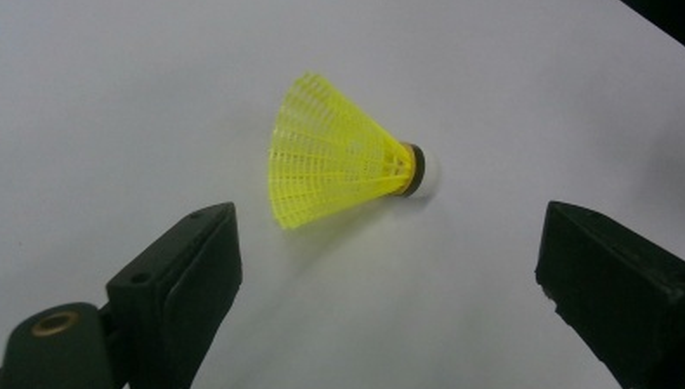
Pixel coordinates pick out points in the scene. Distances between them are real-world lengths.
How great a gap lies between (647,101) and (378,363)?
304 mm

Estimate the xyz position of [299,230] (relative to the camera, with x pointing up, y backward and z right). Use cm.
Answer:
(-1.7, -17.7, -2.0)

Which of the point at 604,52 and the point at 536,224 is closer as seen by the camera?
the point at 536,224

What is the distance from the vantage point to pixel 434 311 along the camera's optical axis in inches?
6.87

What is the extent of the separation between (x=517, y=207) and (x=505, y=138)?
0.049 meters

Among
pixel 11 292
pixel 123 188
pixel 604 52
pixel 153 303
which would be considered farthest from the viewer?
pixel 604 52

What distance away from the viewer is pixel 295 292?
0.164 m

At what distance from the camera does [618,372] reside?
7.1cm

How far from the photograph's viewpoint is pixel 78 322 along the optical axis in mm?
62

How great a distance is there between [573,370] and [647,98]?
0.795 ft

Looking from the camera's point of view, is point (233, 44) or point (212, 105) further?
point (233, 44)

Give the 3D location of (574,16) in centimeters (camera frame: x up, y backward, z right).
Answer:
(15.6, -32.5, 20.4)

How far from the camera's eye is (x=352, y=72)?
23.1 centimetres

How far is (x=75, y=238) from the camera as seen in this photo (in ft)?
0.503

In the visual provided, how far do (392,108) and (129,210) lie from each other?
5.86 inches

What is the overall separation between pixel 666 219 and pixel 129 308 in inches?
12.02

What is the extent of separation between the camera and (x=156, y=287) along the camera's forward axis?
0.063m

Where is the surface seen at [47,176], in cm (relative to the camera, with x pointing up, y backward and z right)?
(0.8, -16.2, -12.5)

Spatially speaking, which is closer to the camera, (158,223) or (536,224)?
(158,223)

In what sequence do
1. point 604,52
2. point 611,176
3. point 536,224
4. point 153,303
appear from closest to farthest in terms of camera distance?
point 153,303
point 536,224
point 611,176
point 604,52

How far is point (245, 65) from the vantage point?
21.4cm

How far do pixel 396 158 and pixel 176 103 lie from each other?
0.376 ft

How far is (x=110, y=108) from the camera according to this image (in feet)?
0.598
